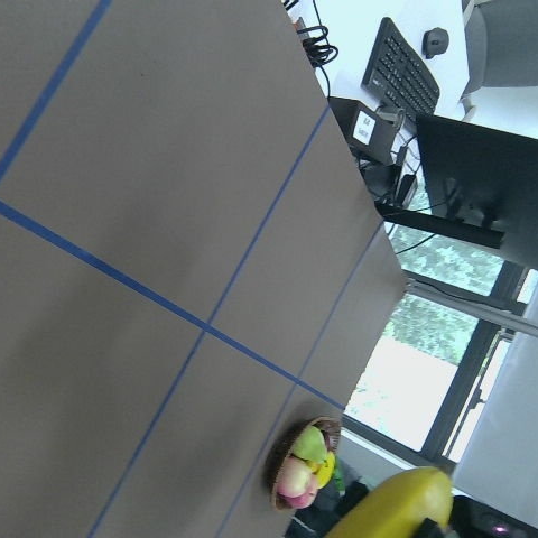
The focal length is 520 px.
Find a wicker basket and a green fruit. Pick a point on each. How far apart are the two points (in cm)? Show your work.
Wicker basket: at (327, 425), depth ≈ 124.2 cm
Green fruit: at (308, 447), depth ≈ 111.0 cm
Offset across the image ≈ 6.4 cm
Depth offset = 124.2 - 111.0 = 13.2 cm
Total distance = √(offset across the image² + depth offset²) = √(6.4² + 13.2²) = 14.7 cm
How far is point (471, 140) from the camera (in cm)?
101.1
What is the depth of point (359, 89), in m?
1.09
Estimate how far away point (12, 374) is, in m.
0.52
